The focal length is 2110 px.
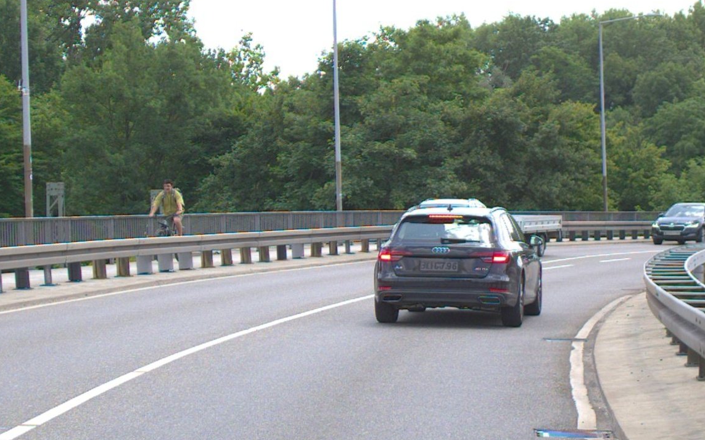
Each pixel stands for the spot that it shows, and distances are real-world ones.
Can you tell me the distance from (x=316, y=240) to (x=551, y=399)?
30.7 m

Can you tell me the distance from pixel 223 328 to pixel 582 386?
7.31m

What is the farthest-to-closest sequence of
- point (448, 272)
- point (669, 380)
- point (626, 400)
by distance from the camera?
point (448, 272) > point (669, 380) > point (626, 400)

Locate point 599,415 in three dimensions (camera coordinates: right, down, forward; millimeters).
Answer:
(1752, 1373, 15040)

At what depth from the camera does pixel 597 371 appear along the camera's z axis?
1882 cm

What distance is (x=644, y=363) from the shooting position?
18953 mm

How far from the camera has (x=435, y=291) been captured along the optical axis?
2428 cm

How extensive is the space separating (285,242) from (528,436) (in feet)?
102

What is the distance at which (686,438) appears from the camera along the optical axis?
13177mm

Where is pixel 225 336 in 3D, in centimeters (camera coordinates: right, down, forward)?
(-137, 125, 2282)

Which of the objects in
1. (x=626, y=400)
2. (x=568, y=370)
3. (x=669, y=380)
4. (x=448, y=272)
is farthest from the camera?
(x=448, y=272)

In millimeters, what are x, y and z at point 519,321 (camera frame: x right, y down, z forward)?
(1934, 1182, 24673)

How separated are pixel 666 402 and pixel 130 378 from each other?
4.49 metres

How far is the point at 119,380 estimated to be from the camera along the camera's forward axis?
17.2 m

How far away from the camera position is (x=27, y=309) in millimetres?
27093

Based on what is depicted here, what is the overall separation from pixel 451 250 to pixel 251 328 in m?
2.49

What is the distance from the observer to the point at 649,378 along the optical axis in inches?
687

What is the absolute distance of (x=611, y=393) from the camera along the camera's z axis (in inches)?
660

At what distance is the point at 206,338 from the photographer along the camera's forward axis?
2233 cm

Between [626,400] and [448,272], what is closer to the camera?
[626,400]

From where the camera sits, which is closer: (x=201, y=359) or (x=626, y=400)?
(x=626, y=400)

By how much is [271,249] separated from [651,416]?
29969 mm

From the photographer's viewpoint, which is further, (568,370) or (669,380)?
(568,370)
